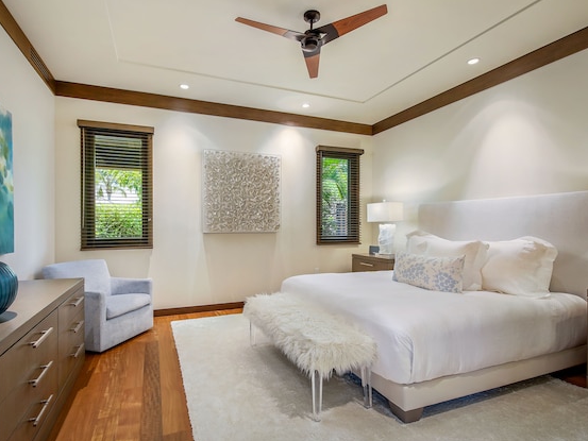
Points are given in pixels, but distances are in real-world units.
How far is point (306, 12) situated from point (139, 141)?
260cm

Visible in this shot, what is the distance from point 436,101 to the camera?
429 centimetres

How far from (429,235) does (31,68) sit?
4364 mm

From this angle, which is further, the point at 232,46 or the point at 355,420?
the point at 232,46

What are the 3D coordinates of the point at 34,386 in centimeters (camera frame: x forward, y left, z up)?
(149, 127, -81)

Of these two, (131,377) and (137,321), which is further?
(137,321)

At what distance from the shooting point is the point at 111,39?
2.82 metres

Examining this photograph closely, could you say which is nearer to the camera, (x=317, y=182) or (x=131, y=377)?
(x=131, y=377)

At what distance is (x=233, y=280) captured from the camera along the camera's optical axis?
14.7ft

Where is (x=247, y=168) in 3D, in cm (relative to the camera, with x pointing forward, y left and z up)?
(449, 67, 74)

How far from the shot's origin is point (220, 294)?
4412mm

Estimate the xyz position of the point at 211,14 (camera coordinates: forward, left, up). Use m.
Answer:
(2.53, 0.67, 1.64)

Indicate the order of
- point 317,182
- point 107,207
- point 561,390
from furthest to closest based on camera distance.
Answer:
point 317,182
point 107,207
point 561,390

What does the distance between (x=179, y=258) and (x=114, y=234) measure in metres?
0.84

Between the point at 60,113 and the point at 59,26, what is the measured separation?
1.31 m

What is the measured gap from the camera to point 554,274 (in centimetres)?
301

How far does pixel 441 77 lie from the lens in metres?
3.76

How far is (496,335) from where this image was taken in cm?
218

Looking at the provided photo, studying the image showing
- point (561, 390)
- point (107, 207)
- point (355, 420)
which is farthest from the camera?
point (107, 207)

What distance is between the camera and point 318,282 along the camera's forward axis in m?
3.08

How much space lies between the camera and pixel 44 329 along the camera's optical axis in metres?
1.65

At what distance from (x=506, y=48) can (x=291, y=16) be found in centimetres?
211

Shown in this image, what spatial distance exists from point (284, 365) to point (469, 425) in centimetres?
135
